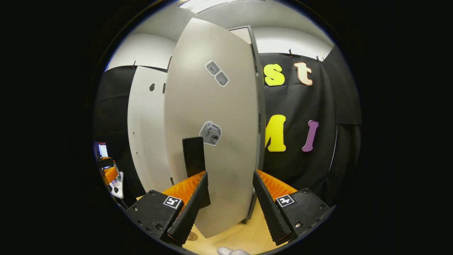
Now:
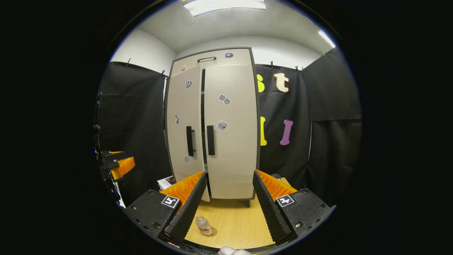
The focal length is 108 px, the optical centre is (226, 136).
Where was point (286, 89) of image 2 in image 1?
[310, 81]
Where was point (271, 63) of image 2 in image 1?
[289, 51]
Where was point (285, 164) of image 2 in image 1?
[304, 175]
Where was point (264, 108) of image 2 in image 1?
[284, 104]
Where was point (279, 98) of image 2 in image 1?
[302, 93]
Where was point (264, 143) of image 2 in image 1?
[283, 148]
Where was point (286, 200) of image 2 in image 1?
on the gripper
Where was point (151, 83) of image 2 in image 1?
hidden
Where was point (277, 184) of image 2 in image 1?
on the gripper
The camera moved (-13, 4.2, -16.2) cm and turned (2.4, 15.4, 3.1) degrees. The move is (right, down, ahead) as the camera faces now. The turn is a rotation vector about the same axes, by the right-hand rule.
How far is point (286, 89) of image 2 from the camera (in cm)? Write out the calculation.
In image 1: (310, 81)
Lens distortion: too large to triangulate
Depth by eye ~ 85.8 cm
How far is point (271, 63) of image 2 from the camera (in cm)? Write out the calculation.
In image 1: (289, 51)
Lens distortion: too large to triangulate
Depth by eye ~ 81.3 cm
